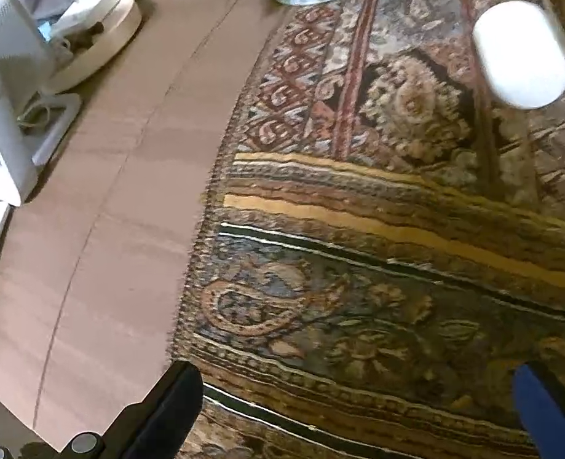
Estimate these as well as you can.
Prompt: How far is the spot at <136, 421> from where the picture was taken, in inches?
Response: Estimated at 3.1in.

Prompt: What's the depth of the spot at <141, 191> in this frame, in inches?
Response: Its depth is about 11.4in.

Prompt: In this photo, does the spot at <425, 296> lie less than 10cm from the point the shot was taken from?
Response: no

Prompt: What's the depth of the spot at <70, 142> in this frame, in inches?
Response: 14.0in from the camera.

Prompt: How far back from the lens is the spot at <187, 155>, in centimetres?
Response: Maybe 29.3cm.

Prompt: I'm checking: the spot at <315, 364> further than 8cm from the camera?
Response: yes

